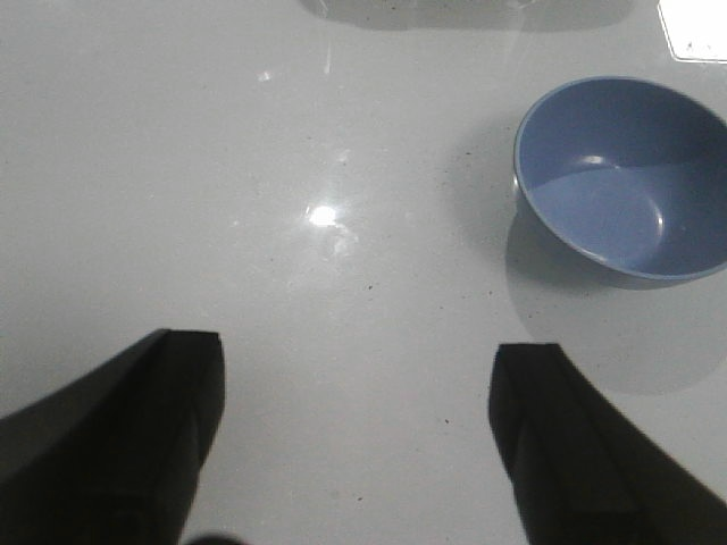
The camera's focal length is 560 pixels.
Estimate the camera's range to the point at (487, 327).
32.1cm.
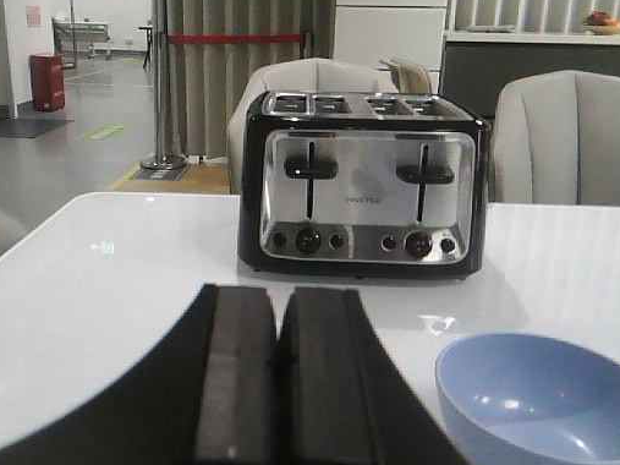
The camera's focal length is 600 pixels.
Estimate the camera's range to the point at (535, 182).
139.2cm.
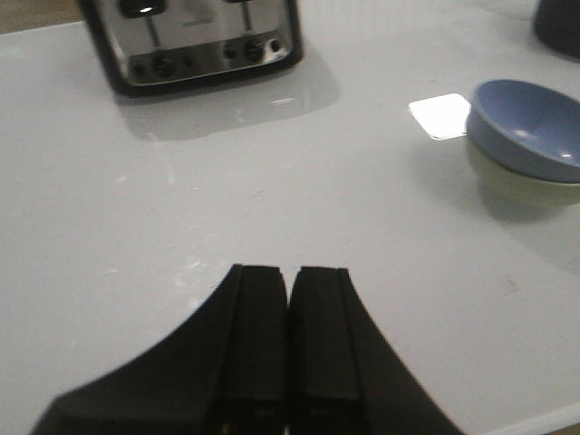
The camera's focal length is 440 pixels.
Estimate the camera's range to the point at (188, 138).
52.8cm.
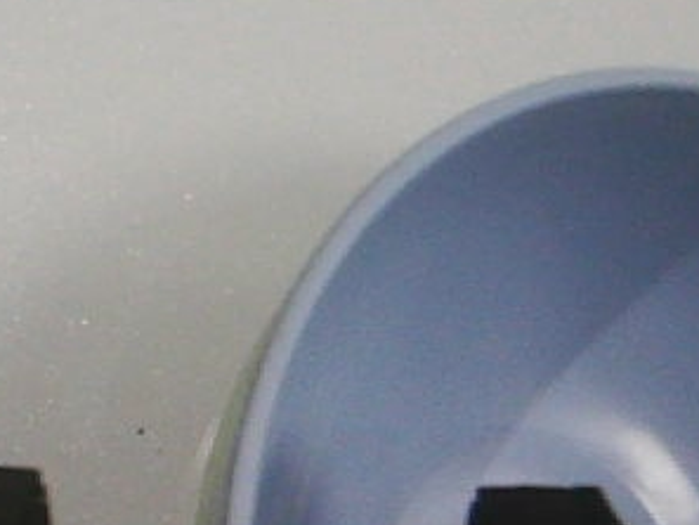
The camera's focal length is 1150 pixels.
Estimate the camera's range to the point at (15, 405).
19.6cm.
